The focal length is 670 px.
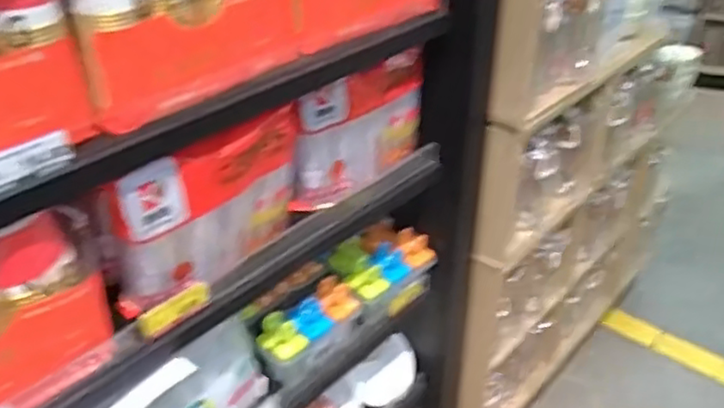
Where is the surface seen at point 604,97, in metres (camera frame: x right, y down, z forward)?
(0.536, -0.235, 1.493)

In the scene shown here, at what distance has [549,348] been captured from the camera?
1.965m

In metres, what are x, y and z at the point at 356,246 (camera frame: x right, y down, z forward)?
(-0.011, 0.082, 1.301)

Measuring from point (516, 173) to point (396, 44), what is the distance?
37.5 centimetres

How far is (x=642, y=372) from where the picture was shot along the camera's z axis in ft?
6.931

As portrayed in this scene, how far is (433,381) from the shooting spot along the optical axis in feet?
5.096

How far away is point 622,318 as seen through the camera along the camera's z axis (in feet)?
7.614

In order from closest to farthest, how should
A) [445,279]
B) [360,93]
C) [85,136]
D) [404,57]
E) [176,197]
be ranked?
[85,136] < [176,197] < [360,93] < [404,57] < [445,279]

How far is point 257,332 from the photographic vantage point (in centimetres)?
115.8

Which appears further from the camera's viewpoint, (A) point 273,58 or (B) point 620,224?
(B) point 620,224

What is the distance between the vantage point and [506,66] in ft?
3.931

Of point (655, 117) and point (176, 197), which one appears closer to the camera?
point (176, 197)

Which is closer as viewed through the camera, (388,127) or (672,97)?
(388,127)

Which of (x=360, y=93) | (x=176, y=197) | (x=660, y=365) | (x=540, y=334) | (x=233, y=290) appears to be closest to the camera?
(x=176, y=197)

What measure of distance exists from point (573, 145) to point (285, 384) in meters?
0.817

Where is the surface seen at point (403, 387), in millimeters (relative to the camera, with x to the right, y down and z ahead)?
(95, 416, 1528)

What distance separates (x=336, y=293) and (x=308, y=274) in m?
0.089

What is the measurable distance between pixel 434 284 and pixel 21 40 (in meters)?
0.986

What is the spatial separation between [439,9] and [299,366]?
636 mm

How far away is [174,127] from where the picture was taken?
0.761 metres

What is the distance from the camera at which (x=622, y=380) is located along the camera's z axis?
209.1 cm

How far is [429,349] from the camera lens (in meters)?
1.518

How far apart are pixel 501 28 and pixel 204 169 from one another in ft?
2.028
